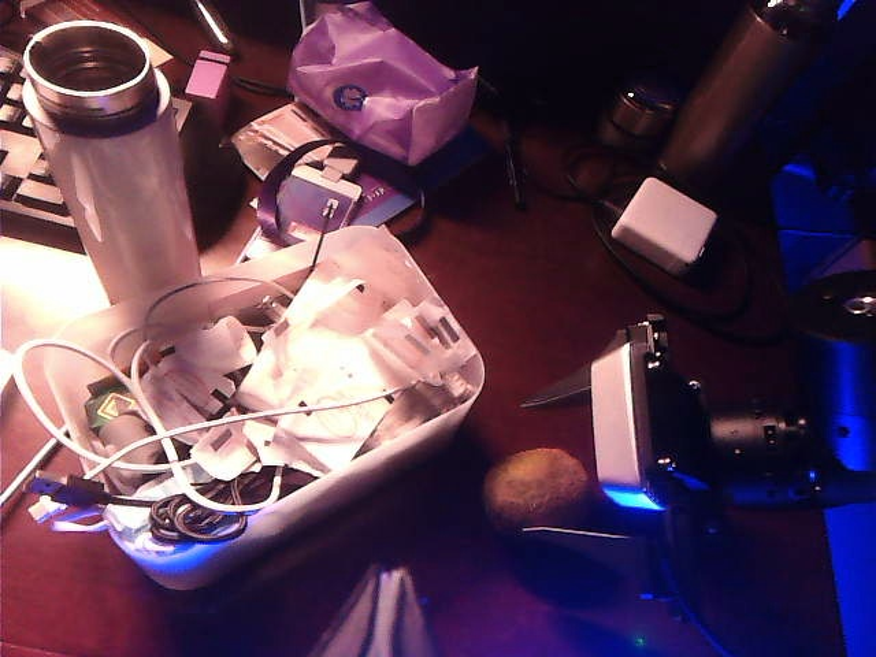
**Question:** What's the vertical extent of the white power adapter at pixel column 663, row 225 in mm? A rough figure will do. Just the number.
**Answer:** 28

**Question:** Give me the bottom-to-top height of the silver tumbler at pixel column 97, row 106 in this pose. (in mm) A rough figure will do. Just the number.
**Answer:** 204

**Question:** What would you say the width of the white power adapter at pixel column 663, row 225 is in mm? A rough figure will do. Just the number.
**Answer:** 80

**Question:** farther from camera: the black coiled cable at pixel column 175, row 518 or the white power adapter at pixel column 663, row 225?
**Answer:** white power adapter

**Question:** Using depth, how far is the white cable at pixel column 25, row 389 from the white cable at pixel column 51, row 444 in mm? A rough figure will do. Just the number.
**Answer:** 94

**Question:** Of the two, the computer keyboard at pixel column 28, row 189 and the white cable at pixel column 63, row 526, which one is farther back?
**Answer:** computer keyboard

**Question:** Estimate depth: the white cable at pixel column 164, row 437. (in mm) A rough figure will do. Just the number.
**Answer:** 328

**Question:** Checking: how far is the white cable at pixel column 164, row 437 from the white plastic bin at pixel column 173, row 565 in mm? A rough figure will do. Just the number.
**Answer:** 65

